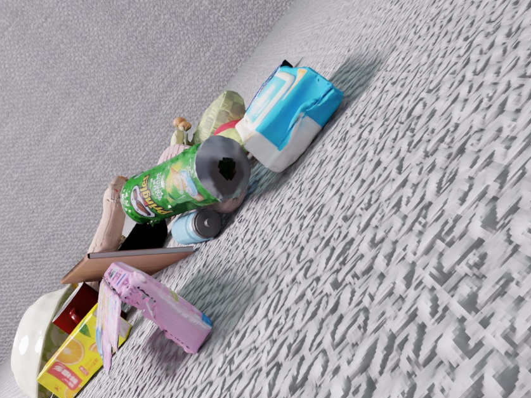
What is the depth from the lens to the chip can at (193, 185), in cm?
70.9
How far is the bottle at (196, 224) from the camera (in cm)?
75.2
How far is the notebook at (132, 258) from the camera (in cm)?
82.4
